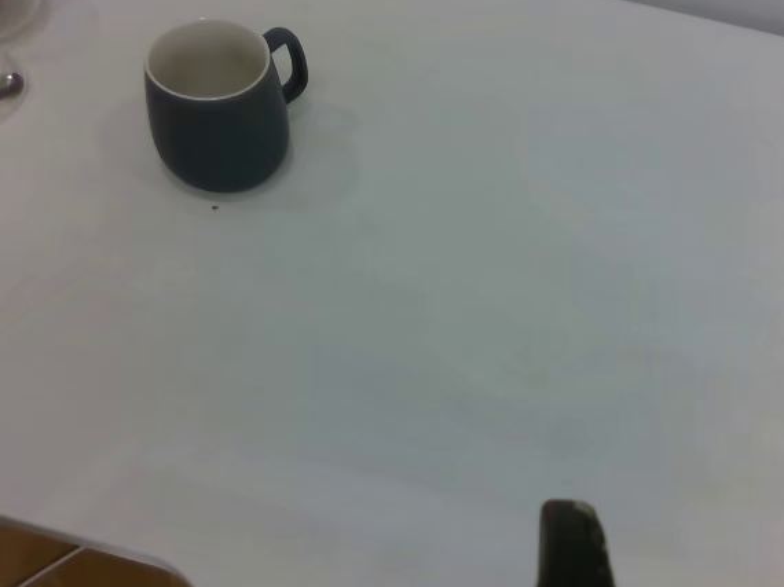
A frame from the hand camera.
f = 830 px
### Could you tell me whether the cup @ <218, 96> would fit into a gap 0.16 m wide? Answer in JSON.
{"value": true}

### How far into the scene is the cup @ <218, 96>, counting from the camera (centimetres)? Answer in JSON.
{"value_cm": 53}

